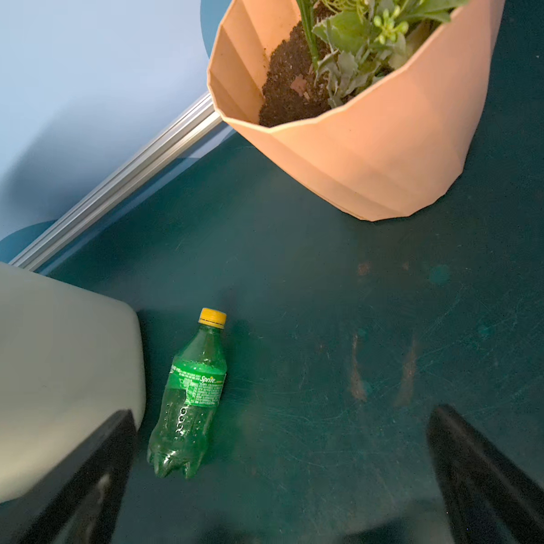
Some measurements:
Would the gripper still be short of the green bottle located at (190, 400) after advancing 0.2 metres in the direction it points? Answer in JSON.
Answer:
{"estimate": false}
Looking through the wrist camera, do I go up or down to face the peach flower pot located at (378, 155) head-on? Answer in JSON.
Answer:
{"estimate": "up"}
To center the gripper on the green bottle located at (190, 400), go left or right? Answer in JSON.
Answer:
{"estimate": "left"}
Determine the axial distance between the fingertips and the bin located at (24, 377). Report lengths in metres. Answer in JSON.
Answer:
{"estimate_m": 0.149}
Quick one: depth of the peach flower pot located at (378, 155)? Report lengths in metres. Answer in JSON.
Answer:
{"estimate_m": 0.194}
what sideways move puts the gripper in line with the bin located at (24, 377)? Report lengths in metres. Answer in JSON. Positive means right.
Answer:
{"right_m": -0.234}
